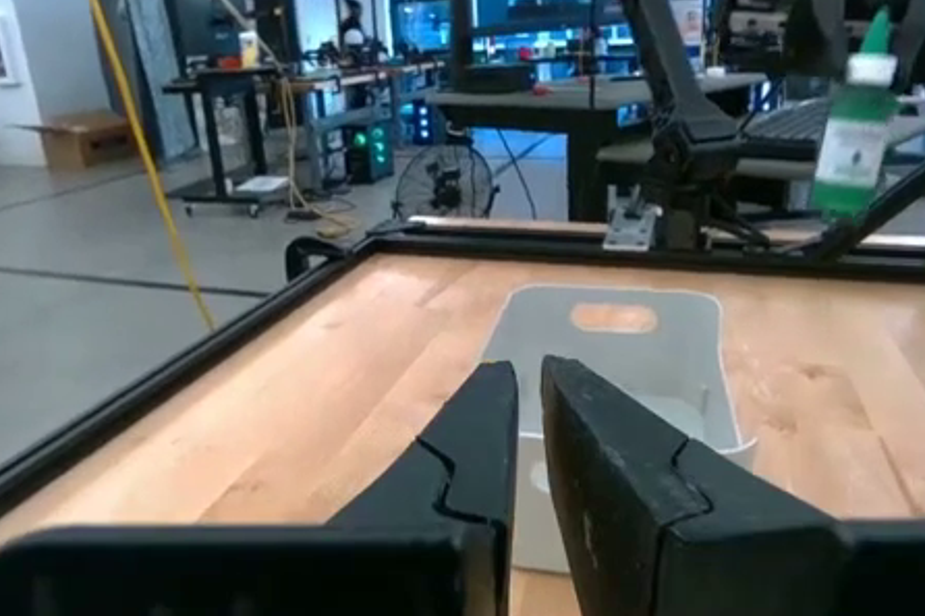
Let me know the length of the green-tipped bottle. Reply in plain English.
The actual length of the green-tipped bottle is close to 0.122 m.
